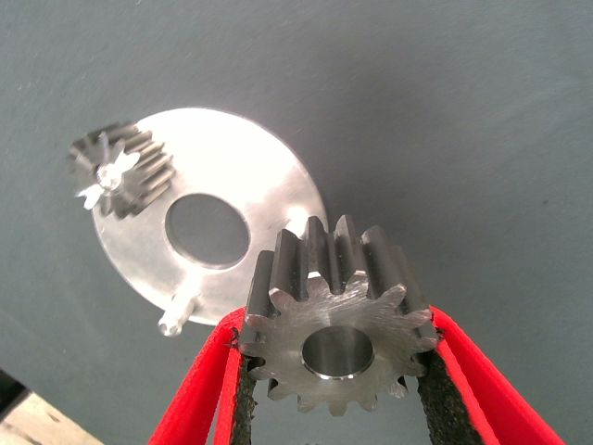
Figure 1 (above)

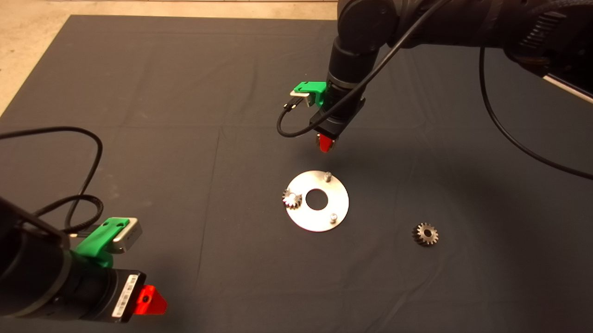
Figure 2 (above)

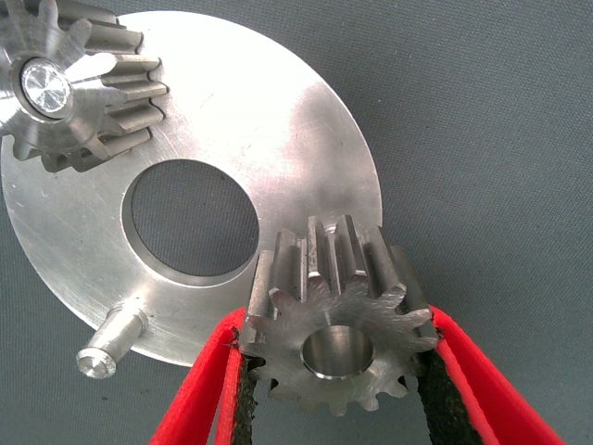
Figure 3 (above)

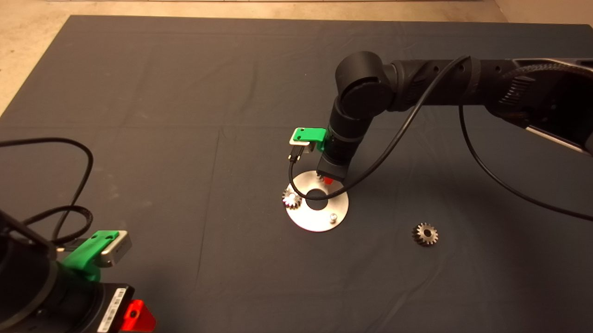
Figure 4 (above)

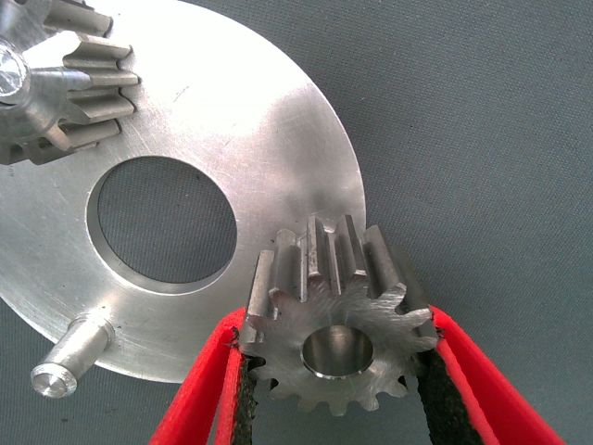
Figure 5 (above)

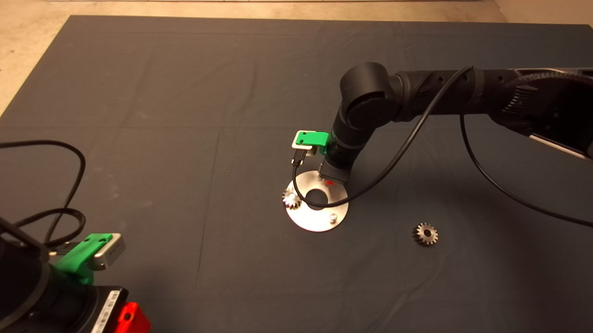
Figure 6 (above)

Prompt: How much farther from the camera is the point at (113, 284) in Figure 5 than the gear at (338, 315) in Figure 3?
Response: 5.4 cm

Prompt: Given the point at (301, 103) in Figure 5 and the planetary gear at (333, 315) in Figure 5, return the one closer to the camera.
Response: The planetary gear at (333, 315) in Figure 5

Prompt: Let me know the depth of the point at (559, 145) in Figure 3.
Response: About 11.7 cm

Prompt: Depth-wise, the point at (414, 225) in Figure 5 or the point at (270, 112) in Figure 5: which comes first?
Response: The point at (270, 112) in Figure 5

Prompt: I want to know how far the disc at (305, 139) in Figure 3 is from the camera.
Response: About 11.2 cm

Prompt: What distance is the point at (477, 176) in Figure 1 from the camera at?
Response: About 17.5 cm

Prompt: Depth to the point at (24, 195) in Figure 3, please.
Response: About 12.3 cm

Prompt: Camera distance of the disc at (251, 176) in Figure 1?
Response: About 18.1 cm

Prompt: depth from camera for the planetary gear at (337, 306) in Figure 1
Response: About 7.0 cm

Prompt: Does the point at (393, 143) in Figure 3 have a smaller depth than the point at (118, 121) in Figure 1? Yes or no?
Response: Yes

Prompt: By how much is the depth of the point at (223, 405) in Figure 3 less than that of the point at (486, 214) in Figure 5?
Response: 6.0 cm

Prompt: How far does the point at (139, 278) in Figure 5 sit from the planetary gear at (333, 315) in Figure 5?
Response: About 8.8 cm

